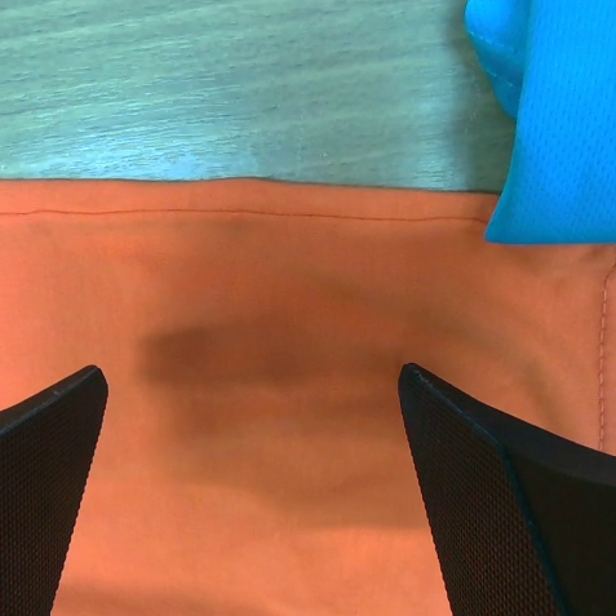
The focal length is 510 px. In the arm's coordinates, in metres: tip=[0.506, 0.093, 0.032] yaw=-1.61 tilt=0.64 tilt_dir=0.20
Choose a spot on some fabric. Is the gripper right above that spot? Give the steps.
Fabric: pixel (249, 315)
Where the gripper would land: (257, 359)
Gap right in the picture ≈ -0.002 m
Gap up in the picture ≈ 0.015 m
Picture right, in the arm's axes = (cos(yaw), sin(yaw)) = (cos(-1.61), sin(-1.61)) = (-0.039, -0.999)
Picture up, in the arm's axes = (-sin(yaw), cos(yaw)) = (0.999, -0.039)
Move = gap right × picture right + gap up × picture up = -0.002 × (-0.039, -0.999) + 0.015 × (0.999, -0.039) = (0.015, 0.001) m
Target = tip + move = (0.506, 0.093) + (0.015, 0.001) = (0.521, 0.094) m
Distance to move = √(0.015² + 0.001²) = 0.015 m
Lined up (within 0.02 m)? 0.015 < 0.02, so yes
